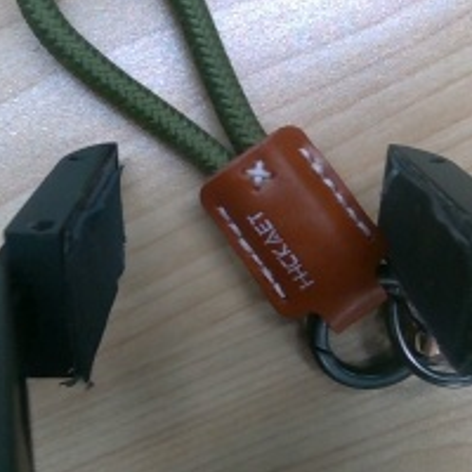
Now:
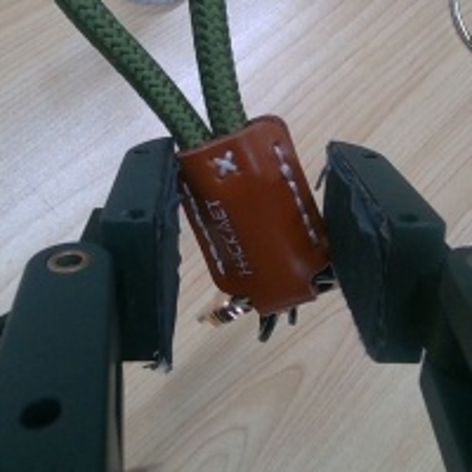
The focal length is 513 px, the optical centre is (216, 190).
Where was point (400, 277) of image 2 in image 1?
on the gripper
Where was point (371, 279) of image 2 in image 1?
on the gripper
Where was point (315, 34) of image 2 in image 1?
out of view
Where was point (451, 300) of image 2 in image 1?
on the gripper
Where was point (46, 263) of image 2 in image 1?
on the gripper
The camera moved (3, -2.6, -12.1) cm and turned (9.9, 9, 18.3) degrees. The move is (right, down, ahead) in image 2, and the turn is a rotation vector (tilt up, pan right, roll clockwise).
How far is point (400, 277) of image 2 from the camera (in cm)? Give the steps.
Match in image 1: it moves with the camera, so can't triangulate
Depth ~ 7.9 cm
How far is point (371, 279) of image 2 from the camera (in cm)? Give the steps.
Match in image 1: it moves with the camera, so can't triangulate
Depth ~ 8.4 cm
